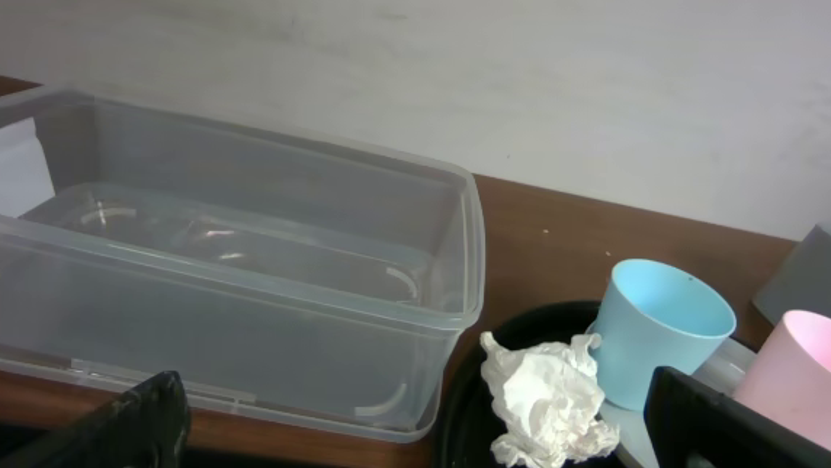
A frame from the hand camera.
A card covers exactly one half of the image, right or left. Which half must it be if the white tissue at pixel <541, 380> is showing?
left
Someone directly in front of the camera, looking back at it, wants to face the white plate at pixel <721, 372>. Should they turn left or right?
left
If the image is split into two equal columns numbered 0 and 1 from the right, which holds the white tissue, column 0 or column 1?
column 0
